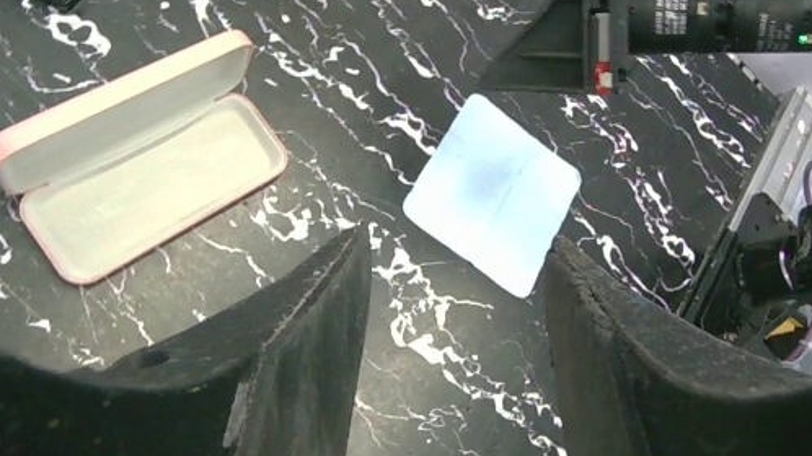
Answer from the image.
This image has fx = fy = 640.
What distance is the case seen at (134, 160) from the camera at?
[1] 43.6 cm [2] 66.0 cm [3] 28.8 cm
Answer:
1
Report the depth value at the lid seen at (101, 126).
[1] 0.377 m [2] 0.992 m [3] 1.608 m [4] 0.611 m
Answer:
1
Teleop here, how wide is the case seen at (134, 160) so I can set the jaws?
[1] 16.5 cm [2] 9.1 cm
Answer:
1
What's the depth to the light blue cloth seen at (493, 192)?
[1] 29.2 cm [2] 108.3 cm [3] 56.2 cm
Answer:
3
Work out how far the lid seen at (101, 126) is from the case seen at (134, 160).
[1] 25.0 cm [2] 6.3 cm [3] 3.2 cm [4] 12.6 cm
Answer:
2
